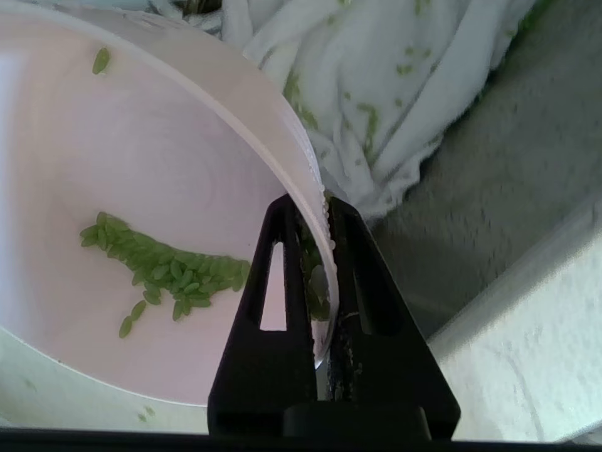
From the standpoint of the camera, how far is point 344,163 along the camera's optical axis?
1.221 feet

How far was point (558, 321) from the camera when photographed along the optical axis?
21.0 centimetres

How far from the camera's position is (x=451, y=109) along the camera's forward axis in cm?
34.3

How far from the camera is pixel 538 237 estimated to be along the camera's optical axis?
0.21 metres

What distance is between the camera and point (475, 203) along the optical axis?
0.28 m

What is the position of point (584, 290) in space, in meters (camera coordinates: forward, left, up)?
(0.197, -0.133, -0.031)

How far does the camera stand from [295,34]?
33.4 centimetres

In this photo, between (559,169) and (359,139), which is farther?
(359,139)

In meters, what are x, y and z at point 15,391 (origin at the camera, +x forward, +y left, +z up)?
(0.393, 0.293, -0.170)

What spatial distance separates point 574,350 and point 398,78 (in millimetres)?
223

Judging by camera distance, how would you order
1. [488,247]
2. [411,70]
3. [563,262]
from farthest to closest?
[411,70] > [488,247] > [563,262]

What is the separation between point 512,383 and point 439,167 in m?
0.19

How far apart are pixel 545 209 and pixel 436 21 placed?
0.567ft

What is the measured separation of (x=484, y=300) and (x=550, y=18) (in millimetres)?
215

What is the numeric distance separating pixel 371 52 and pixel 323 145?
0.09 m

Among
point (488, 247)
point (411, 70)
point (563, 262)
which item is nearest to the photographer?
point (563, 262)

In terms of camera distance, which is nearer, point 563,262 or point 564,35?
point 563,262

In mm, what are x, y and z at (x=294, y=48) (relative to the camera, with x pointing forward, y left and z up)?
(339, 6, 149)

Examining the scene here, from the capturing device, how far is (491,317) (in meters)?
0.22

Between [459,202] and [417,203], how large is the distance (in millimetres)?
66

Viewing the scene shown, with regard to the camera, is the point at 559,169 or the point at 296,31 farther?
the point at 296,31

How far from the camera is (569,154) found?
21.7cm

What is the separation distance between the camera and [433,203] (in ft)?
1.12
